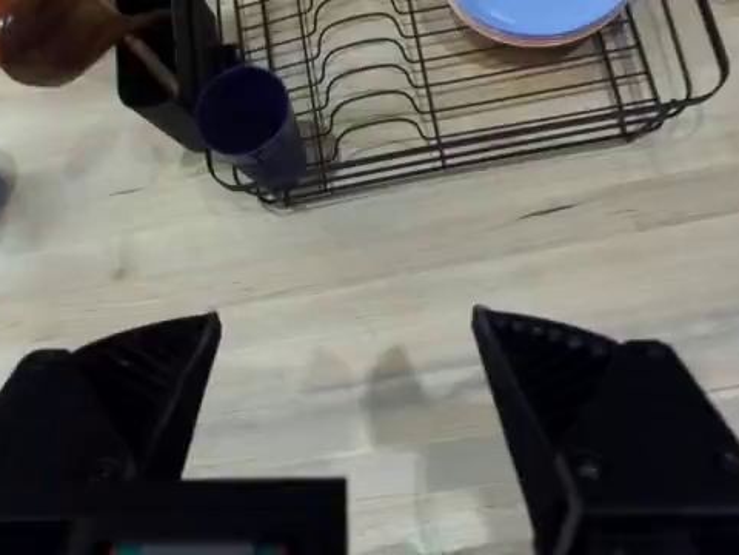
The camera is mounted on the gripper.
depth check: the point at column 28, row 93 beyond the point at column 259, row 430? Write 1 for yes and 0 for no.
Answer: 1
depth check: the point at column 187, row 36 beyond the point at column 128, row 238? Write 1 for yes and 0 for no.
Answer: 0
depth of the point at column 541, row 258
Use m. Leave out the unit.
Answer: 0.503
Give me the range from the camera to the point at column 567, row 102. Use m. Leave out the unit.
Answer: 0.526
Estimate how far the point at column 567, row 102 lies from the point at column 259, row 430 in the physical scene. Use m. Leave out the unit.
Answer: 0.408
